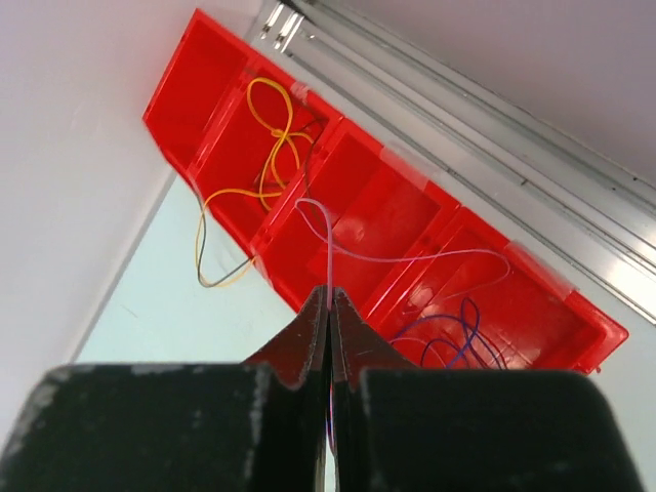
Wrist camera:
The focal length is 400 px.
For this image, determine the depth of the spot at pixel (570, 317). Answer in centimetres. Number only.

29.5

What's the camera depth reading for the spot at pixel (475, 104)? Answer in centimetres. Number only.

36.9

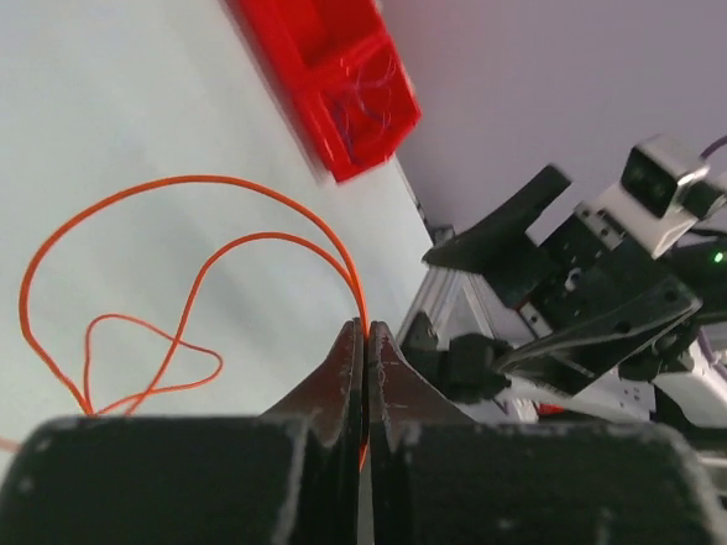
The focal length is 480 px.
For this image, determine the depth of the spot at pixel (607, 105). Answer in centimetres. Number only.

67.3

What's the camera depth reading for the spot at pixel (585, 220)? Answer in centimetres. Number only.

35.4

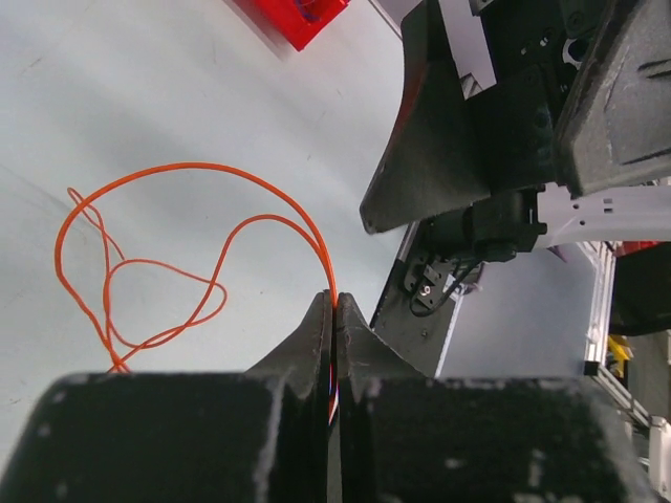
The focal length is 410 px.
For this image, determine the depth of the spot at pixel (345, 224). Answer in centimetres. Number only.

48.0

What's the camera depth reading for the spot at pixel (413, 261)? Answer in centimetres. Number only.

52.4

